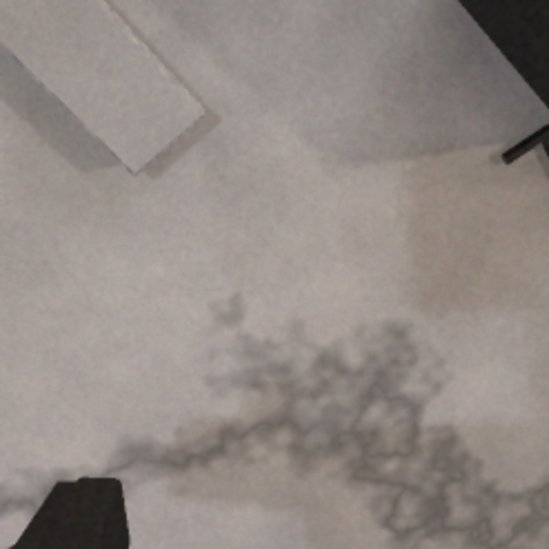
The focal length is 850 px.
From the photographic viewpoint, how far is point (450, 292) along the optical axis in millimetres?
254

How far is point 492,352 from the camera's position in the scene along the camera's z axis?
0.27 meters

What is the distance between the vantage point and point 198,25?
21.0 centimetres

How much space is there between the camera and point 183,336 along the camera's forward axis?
24.2cm

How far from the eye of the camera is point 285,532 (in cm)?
27.7

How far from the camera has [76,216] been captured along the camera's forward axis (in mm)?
223

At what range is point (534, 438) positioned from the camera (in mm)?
284
